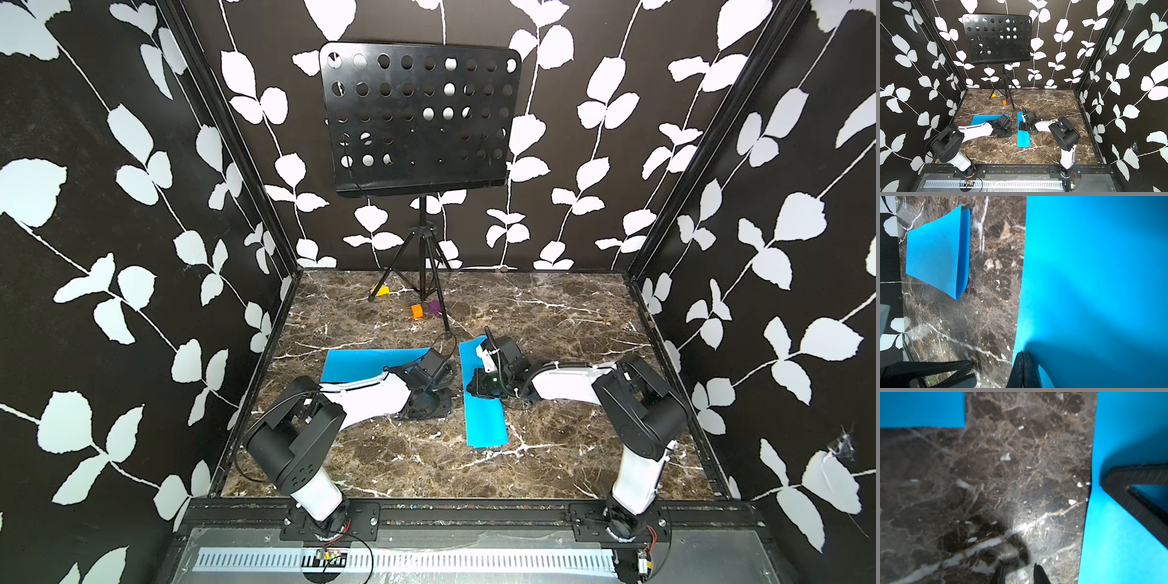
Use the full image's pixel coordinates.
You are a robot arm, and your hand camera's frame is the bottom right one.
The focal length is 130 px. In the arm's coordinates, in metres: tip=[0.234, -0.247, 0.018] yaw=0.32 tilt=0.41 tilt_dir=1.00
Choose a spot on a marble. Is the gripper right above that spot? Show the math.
Marble: at (1026, 525)
Where the gripper would land: (1015, 566)
Offset right in the picture ≈ 0.008 m
Offset up in the picture ≈ 0.031 m
Picture right, in the arm's axes = (cos(yaw), sin(yaw)) = (cos(0.32), sin(0.32)) = (0.949, 0.315)
Picture up, in the arm's axes = (-sin(yaw), cos(yaw)) = (-0.315, 0.949)
Move = offset right · picture right + offset up · picture up = 0.008 · (0.949, 0.315) + 0.031 · (-0.315, 0.949) = (-0.002, 0.032) m
New position = tip + move = (0.234, -0.247) + (-0.002, 0.032) = (0.232, -0.215) m
Distance to move = √((-0.002)² + 0.032²) = 0.032 m
Lined up (within 0.02 m)? 0.032 ≥ 0.02, so no
